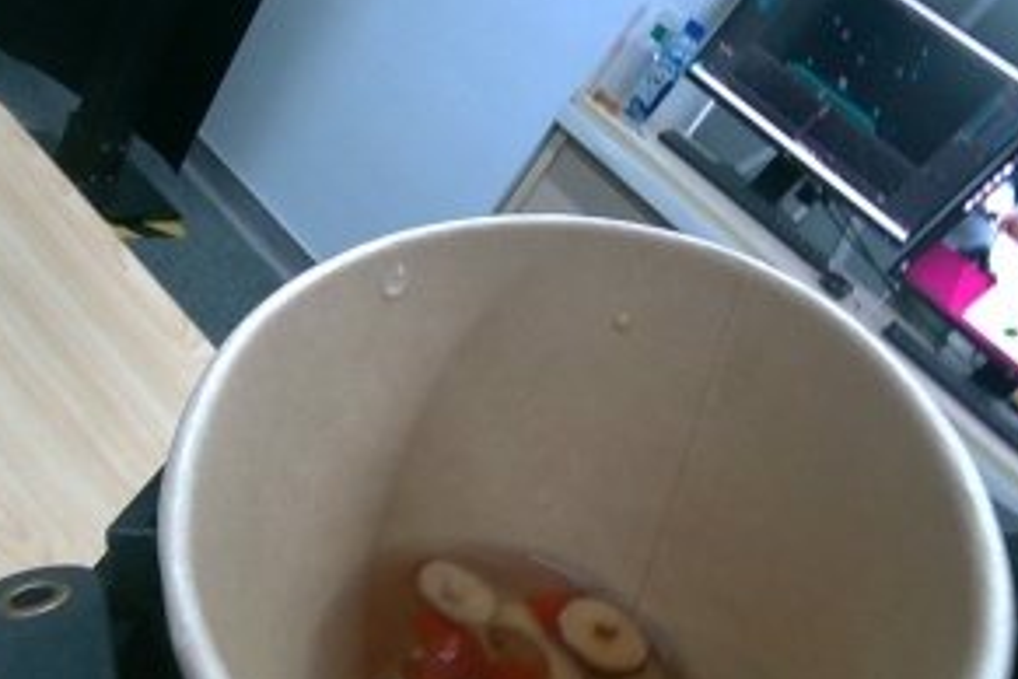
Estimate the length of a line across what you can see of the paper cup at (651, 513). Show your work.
True size ≈ 7.4 cm
Edges: (162, 510), (991, 516)
Apparent size = sqrt((991 - 162)^2 + (516 - 510)^2) = 829 px
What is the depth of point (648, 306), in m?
0.10
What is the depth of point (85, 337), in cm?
47.4
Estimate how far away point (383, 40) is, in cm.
154.9
